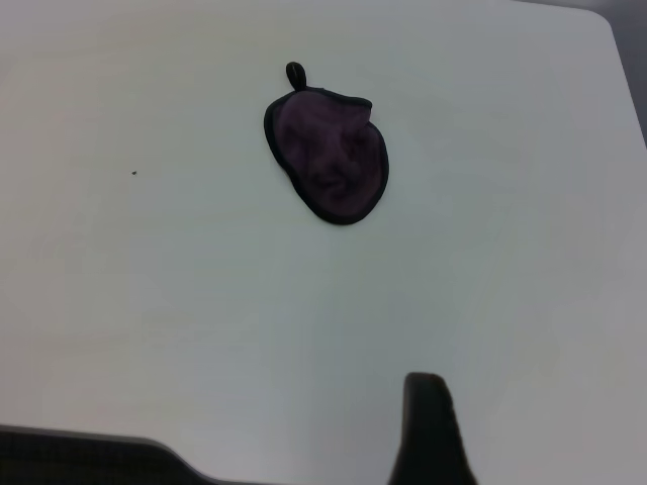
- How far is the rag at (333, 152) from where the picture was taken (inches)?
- 23.0 in.
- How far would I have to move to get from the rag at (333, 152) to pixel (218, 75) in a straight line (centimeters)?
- 17.1 cm.
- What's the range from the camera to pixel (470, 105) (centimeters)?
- 67.1 cm.
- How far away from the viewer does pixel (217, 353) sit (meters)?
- 0.495 m.
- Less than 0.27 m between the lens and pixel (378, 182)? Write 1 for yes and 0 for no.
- 0
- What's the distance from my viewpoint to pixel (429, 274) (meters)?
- 0.552 m.
